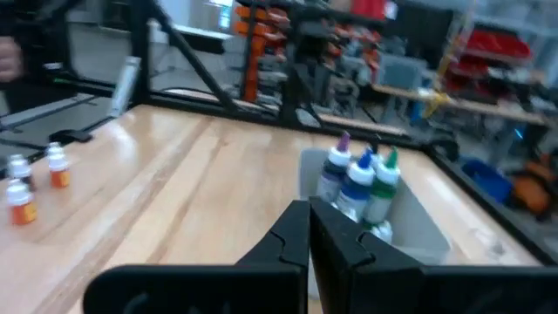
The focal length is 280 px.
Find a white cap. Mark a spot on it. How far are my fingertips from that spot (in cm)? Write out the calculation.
Where the fingertips would meet: at (307, 206), depth ~ 10.9 cm
White cap: at (20, 196), depth ~ 28.2 cm
Ahead = object depth - fingertip depth = 28.2 - 10.9 = 17.3 cm
Right of the fingertips ~ -27.3 cm
Down from the fingertips ~ 2.0 cm
Straight-line distance = sqrt(ahead**2 + right**2 + down**2) = sqrt(17.3**2 + (-27.3)**2 + 2.0**2) = 32.4 cm
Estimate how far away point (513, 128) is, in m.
2.592
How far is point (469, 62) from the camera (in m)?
3.473
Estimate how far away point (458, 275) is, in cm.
3.5
